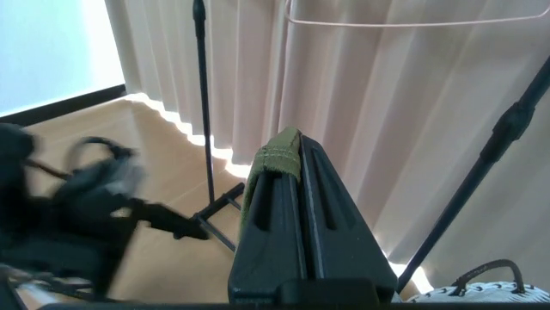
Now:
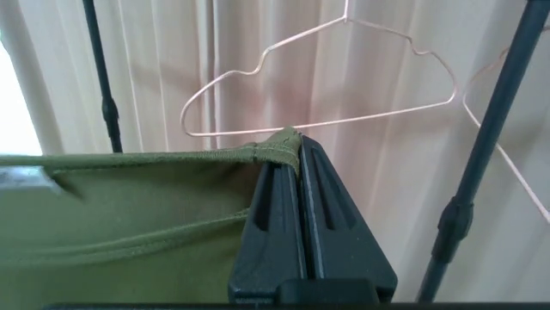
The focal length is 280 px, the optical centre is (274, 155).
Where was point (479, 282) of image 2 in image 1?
[517, 213]
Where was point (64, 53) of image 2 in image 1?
out of view
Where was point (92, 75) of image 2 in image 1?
out of view
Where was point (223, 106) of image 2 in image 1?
[297, 18]
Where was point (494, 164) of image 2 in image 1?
out of view
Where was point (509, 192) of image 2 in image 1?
out of view
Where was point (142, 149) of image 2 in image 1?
[213, 59]
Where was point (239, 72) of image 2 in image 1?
out of view
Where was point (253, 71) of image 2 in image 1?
out of view
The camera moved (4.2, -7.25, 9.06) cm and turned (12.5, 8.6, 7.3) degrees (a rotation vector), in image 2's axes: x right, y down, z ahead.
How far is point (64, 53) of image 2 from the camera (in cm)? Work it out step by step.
Same point in image 1: out of view, so can't triangulate
Depth ≈ 92.4 cm
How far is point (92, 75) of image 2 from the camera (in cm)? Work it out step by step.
Same point in image 1: out of view, so can't triangulate
Depth ≈ 92.1 cm
